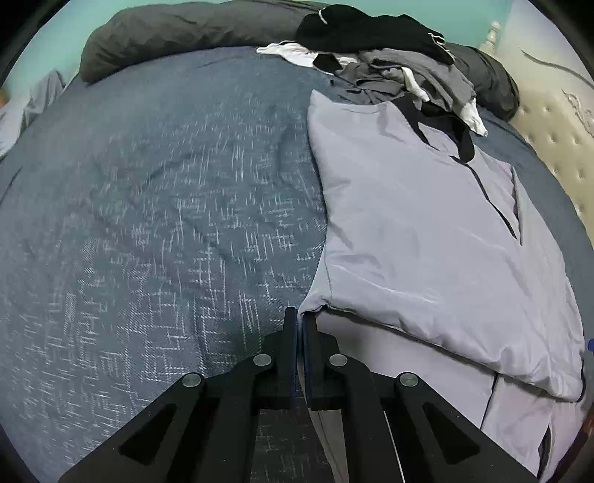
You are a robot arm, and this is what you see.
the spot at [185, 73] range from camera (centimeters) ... 28.2
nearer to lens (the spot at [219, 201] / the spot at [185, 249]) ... spot at [185, 249]
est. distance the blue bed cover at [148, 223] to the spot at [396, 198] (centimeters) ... 17.8
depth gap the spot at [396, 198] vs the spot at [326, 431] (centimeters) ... 5.8
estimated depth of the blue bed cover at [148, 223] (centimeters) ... 13.7
